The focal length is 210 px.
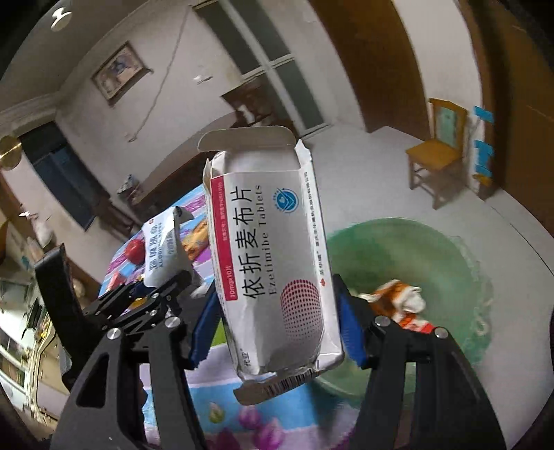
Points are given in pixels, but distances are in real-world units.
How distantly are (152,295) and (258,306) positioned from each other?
0.14 metres

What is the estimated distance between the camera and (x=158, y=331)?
0.07m

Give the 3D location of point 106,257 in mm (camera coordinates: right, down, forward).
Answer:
(-1623, 261, 1506)

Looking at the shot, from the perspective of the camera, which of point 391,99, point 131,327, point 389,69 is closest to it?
point 131,327

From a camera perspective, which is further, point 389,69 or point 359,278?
point 389,69

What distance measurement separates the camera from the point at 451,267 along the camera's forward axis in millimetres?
177

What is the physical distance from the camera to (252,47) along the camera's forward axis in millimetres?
1581

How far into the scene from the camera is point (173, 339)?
64 mm

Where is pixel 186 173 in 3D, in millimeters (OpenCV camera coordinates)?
(-537, -327, 1119)

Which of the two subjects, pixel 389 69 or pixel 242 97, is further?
pixel 242 97

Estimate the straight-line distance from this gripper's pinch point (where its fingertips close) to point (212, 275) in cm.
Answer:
24.9

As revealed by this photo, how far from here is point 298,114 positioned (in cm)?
215.7

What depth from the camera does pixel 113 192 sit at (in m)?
2.08

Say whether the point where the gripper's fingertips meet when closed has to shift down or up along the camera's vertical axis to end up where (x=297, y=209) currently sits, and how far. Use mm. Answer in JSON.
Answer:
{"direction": "up", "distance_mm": 46}

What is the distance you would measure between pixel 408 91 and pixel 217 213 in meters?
1.71

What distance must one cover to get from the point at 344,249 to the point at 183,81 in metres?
2.28

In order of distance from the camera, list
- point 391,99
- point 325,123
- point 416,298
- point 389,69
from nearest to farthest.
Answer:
1. point 416,298
2. point 389,69
3. point 391,99
4. point 325,123

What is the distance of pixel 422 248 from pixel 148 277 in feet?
1.05

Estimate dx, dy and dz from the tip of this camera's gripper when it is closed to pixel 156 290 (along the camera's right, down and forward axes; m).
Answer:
(-0.123, 0.024, 0.050)

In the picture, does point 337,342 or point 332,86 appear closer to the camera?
point 337,342

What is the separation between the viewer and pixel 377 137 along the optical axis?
1.63 m

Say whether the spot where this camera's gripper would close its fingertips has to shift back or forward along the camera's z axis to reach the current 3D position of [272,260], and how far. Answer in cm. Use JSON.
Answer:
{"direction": "back", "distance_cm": 3.3}

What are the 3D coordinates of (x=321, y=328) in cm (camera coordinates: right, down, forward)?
(2.2, 5.0, 9.8)

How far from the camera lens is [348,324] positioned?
8.6cm

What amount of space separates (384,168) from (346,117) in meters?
1.03

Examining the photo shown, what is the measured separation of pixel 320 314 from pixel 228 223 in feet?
0.21

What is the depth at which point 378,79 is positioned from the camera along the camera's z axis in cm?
131.8
